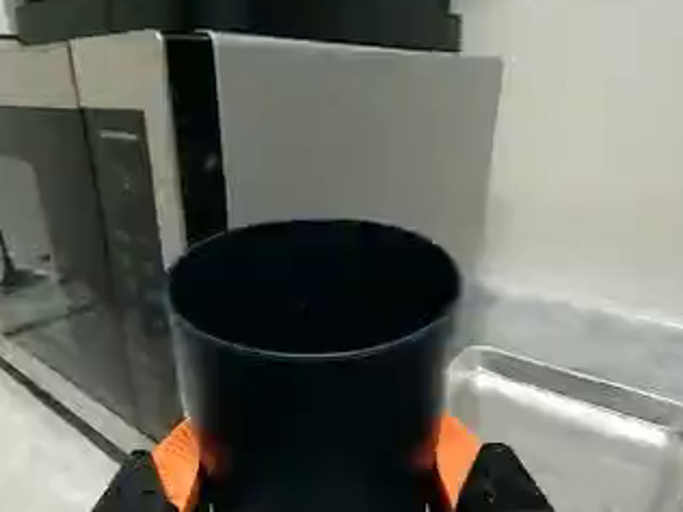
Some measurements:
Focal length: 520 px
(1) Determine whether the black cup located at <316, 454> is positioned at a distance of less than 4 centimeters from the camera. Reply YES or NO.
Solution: NO
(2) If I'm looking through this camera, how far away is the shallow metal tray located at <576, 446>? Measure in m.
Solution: 0.460 meters
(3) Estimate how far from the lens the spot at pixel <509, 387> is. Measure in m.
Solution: 0.556 meters
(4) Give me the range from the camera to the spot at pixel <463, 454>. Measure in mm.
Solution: 148 millimeters
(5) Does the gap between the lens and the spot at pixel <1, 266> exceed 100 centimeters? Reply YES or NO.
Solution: NO
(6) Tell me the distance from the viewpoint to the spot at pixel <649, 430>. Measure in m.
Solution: 0.481 meters
